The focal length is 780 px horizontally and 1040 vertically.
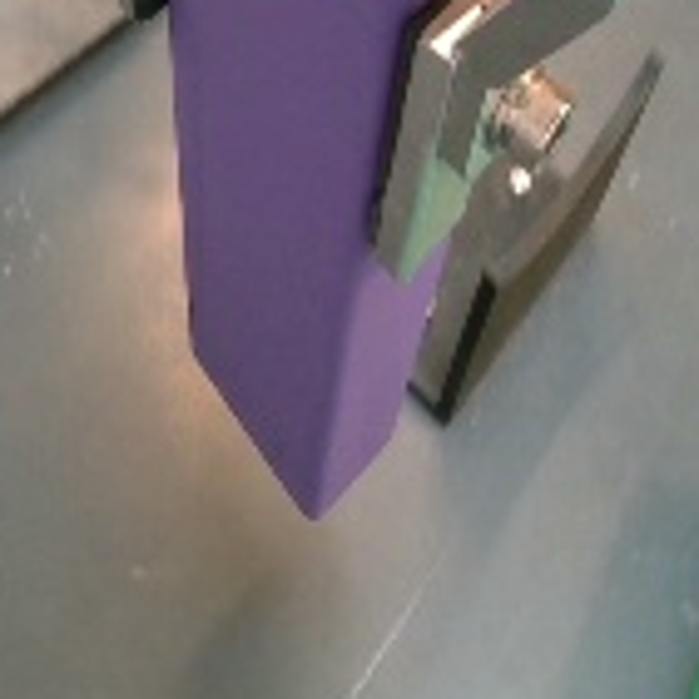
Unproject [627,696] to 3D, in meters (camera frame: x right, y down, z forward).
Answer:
(0.094, 0.089, 0.294)

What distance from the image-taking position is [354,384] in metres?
0.199

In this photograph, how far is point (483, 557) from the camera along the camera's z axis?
1.006 feet

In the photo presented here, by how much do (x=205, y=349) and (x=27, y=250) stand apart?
0.133 metres

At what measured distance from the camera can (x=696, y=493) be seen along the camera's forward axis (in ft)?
1.090

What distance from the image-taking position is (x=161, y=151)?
0.365 meters

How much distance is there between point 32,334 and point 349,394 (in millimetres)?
176

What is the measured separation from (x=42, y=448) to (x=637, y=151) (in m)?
0.304

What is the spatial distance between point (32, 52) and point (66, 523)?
18.0 centimetres

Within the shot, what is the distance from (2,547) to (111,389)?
0.062 metres

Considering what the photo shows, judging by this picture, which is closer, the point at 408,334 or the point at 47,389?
the point at 408,334

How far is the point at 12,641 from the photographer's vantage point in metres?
0.264

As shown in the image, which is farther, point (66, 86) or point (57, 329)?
point (66, 86)

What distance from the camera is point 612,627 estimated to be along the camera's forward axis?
30.4 cm

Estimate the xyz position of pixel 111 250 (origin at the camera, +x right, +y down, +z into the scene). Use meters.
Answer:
(-0.107, -0.033, 0.337)

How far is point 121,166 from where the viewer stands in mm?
357

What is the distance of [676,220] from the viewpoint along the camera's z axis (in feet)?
1.283

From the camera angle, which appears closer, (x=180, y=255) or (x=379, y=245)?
(x=379, y=245)

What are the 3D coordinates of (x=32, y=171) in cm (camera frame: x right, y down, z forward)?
(-15.0, -6.3, 34.8)

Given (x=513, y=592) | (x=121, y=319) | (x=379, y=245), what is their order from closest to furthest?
(x=379, y=245)
(x=513, y=592)
(x=121, y=319)

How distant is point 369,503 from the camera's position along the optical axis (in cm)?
30.8

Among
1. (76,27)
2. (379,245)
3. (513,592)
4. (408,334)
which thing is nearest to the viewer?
(379,245)

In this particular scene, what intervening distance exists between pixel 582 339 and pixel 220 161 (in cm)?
21.9
